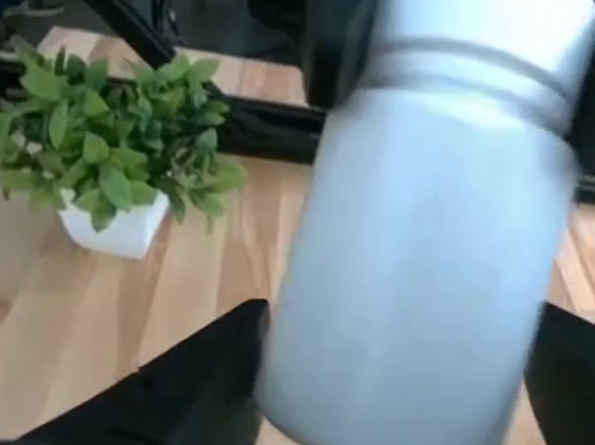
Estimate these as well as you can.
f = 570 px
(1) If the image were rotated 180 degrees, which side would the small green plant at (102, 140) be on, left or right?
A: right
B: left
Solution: A
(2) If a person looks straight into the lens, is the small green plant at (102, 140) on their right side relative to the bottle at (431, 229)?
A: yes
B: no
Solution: A
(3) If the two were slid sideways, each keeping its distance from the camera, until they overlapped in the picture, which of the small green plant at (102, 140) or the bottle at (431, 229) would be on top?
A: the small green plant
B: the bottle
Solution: B
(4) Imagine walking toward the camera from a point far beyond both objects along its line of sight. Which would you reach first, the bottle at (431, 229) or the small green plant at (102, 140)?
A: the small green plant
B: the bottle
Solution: A
